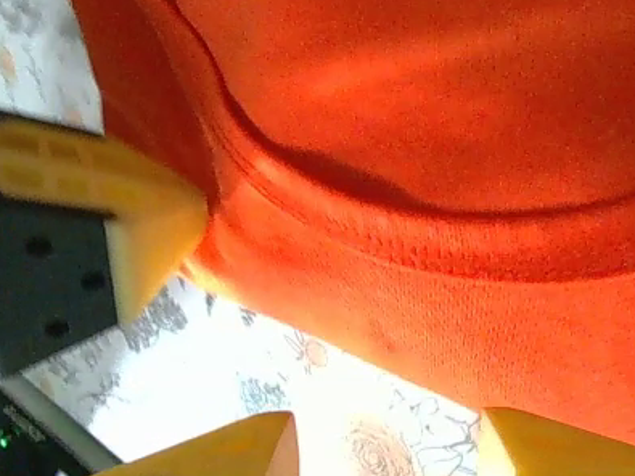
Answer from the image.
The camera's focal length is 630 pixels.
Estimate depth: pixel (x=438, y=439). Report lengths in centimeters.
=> Its depth is about 21.0 centimeters.
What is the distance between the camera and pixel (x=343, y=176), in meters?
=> It's about 0.158 meters away.
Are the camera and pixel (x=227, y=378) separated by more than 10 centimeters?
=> Yes.
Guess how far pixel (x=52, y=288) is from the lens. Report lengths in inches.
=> Its depth is about 6.5 inches.
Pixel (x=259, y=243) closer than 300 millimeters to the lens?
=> Yes.
